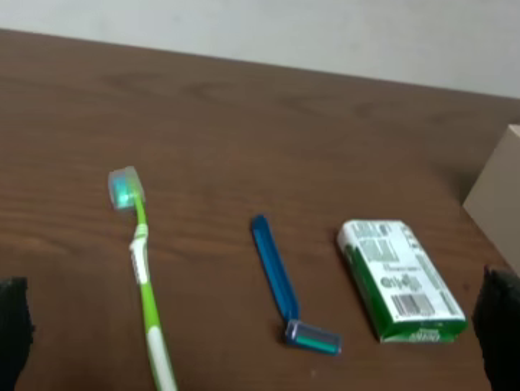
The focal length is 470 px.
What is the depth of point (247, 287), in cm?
30.9
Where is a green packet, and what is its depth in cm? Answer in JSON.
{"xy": [415, 312], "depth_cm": 28.5}
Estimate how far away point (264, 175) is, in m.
0.419
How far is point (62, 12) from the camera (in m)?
0.560
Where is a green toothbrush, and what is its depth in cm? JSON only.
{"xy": [127, 195], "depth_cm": 34.5}
